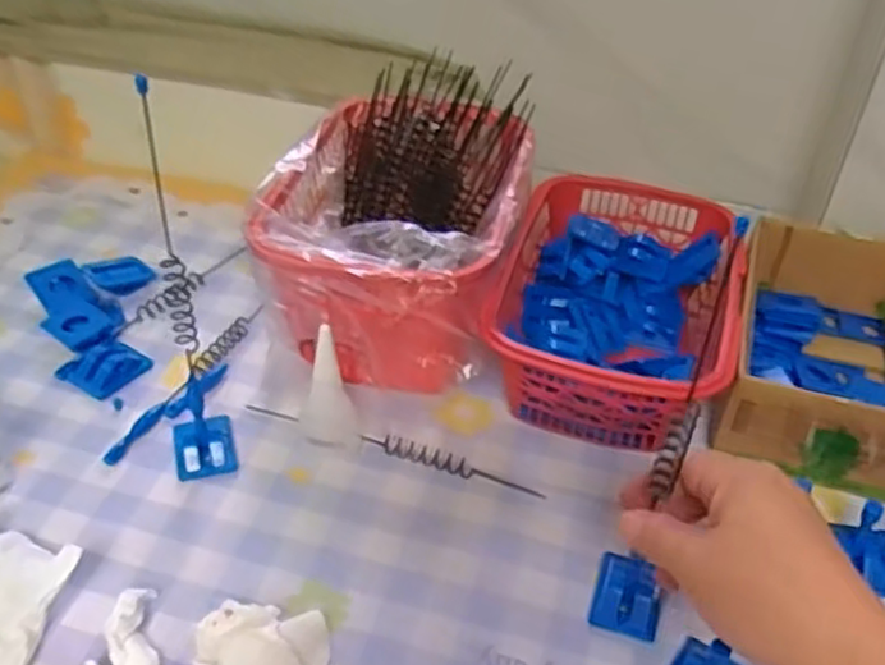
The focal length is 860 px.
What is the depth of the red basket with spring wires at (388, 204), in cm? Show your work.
Opposite edges: (393, 63), (395, 390)
Physical span ≈ 22.7 cm
Span in the image = √((395 − 393)² + (390 − 63)²) = 327 px
Distance from the camera = focal length × physical span ÷ span in the image = 860 × 22.7 ÷ 327 = 59.7 cm
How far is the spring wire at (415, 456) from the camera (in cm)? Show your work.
Opposite edges: (250, 405), (545, 497)
Physical span ≈ 18.6 cm
Span in the image = √((545 − 250)² + (497 − 405)²) = 309 px
Distance from the camera = focal length × physical span ÷ span in the image = 860 × 18.6 ÷ 309 = 51.8 cm
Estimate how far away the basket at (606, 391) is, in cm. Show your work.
Opposite edges: (615, 178), (615, 448)
Physical span ≈ 18.1 cm
Span in the image = 448 − 178 = 270 px
Distance from the camera = focal length × physical span ÷ span in the image = 860 × 18.1 ÷ 270 = 57.7 cm
